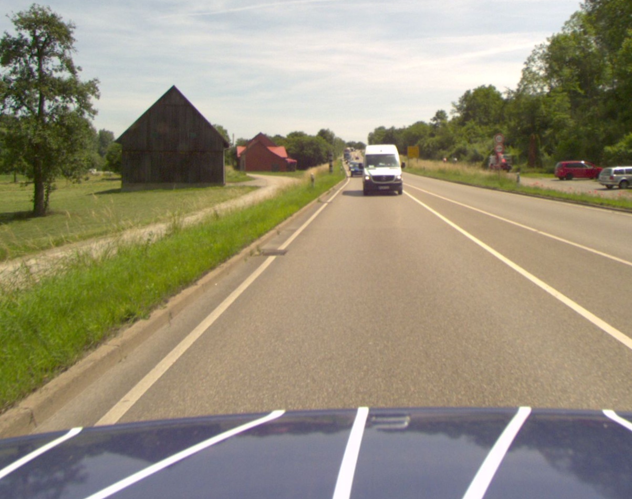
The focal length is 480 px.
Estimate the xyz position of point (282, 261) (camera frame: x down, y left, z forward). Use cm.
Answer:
(17, 54, 862)

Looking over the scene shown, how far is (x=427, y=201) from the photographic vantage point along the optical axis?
20.2 m

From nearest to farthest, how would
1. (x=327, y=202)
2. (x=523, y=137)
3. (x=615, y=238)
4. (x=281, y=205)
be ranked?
1. (x=615, y=238)
2. (x=281, y=205)
3. (x=327, y=202)
4. (x=523, y=137)

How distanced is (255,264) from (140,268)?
6.02 ft

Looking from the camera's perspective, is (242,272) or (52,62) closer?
(242,272)

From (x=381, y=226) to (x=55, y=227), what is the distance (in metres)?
19.0

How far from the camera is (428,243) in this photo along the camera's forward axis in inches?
395

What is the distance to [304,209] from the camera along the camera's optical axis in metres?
16.4

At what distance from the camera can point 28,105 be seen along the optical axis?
26481mm

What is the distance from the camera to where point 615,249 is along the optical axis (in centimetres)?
878

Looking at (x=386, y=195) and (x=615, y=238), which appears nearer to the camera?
(x=615, y=238)

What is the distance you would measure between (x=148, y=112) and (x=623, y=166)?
44813 mm

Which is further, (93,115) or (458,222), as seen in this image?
(93,115)

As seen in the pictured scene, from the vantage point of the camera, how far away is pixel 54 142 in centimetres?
2620

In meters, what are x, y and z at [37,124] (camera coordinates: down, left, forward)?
(-6.88, 14.80, 26.60)

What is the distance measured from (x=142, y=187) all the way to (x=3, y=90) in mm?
26829

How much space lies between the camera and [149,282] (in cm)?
664

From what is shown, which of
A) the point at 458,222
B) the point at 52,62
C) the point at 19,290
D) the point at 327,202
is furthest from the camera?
the point at 52,62

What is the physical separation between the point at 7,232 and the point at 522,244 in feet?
77.1

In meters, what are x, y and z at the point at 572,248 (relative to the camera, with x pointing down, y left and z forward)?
(-0.01, -4.93, 8.80)

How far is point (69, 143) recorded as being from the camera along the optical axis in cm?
2931

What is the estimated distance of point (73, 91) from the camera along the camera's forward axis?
2618cm

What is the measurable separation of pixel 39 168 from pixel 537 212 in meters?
25.8
